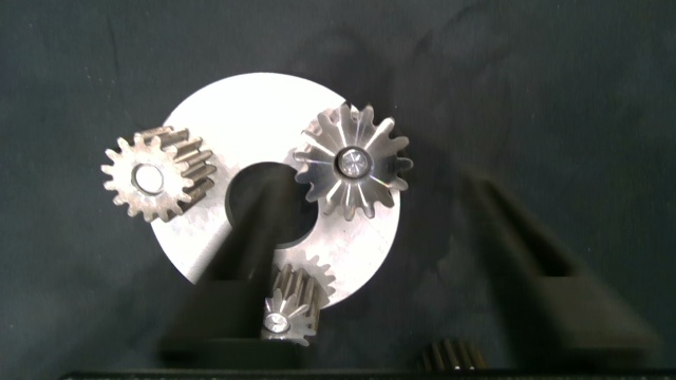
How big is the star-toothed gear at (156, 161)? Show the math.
Actual span ≈ 4.3 cm
Opposite edges: (149, 130), (169, 219)
Span in the image = √((169 − 149)² + (219 − 130)²) = 91 px
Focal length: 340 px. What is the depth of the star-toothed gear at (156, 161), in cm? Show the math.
Distance from the camera = focal length × actual span / span in the image = 340 × 4.3 / 91 = 16.1 cm
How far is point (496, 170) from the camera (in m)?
0.181
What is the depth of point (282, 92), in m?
0.168
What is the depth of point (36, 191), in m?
0.191
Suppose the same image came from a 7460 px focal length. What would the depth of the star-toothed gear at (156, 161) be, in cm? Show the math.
Distance from the camera = focal length × actual span / span in the image = 7460 × 4.3 / 91 = 352.5 cm
